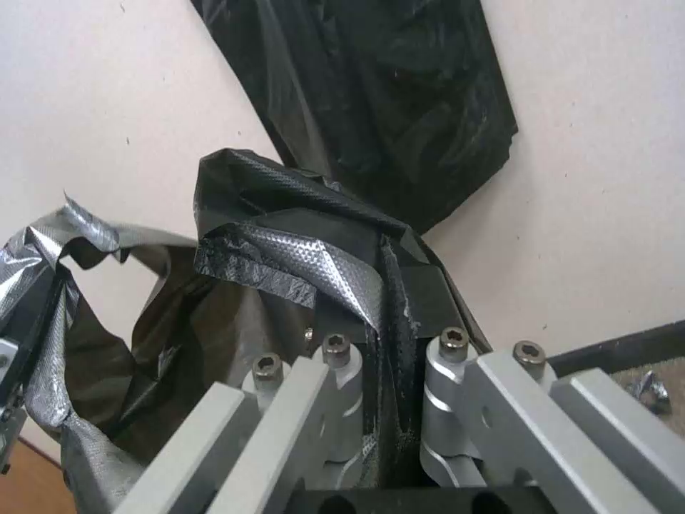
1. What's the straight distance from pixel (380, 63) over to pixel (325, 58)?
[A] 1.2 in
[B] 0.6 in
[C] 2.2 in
C
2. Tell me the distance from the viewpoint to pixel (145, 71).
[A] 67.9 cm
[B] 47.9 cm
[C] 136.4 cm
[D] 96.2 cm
B
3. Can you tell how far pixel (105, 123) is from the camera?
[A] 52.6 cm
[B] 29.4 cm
A
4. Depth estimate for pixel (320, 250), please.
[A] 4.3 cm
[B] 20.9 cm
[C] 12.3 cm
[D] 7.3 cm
C
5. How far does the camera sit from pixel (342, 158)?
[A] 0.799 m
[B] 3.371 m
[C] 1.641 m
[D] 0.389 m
D
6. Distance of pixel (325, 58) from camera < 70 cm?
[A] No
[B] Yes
B
